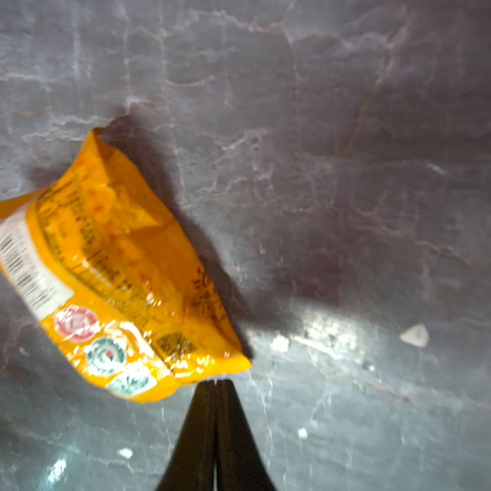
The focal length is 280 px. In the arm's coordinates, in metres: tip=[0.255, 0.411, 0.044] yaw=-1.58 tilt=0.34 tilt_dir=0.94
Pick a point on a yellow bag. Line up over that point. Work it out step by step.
Yellow bag: pixel (95, 254)
Going straight down, the gripper lands at: (223, 371)
Gap right in the image ≈ -0.041 m
Gap up in the image ≈ 0.046 m
Image right, in the arm's axes = (cos(yaw), sin(yaw)) = (cos(-1.58), sin(-1.58)) = (-0.009, -1.000)
Image up, in the arm's axes = (-sin(yaw), cos(yaw)) = (1.000, -0.009)
Move = gap right × image right + gap up × image up = -0.041 × (-0.009, -1.000) + 0.046 × (1.000, -0.009) = (0.046, 0.041) m
Goal = tip + move = (0.255, 0.411) + (0.046, 0.041) = (0.301, 0.452) m
Distance to move = √(0.046² + 0.041²) = 0.062 m
Lined up already (within 0.02 m)? 0.062 ≥ 0.02, so no
